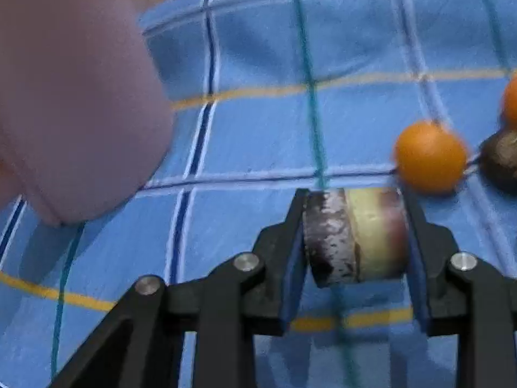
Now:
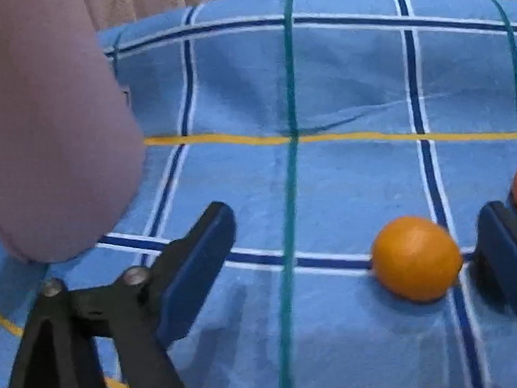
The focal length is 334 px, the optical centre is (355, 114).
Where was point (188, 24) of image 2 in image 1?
[207, 2]
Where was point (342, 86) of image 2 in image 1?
[349, 41]
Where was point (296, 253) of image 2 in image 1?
[327, 168]
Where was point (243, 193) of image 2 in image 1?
[272, 130]
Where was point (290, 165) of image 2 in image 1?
[311, 106]
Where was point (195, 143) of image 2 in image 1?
[222, 99]
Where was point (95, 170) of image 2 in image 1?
[137, 119]
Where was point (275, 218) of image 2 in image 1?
[305, 145]
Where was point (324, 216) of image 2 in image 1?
[347, 139]
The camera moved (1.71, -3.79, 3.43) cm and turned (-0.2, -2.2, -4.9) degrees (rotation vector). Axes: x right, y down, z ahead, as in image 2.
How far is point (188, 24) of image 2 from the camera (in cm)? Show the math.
Match in image 1: (207, 2)
Lens distortion: too large to triangulate
Depth ≈ 21.3 cm
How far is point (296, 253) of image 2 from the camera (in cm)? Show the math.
Match in image 1: (327, 168)
Lens distortion: too large to triangulate
Depth ≈ 14.7 cm
